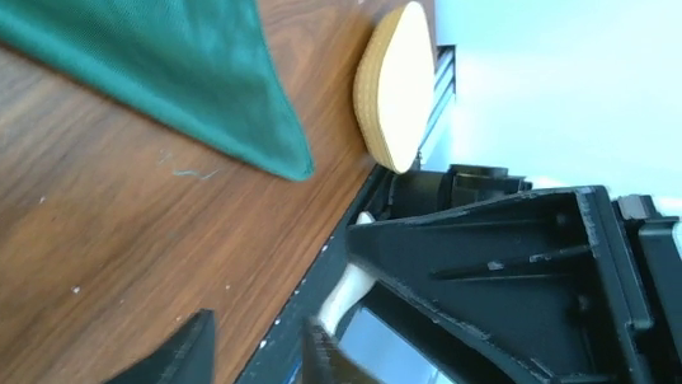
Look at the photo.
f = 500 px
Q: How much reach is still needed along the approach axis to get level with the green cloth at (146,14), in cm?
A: 16.3 centimetres more.
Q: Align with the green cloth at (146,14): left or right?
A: That's left.
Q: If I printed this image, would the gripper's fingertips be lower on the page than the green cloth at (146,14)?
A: Yes.
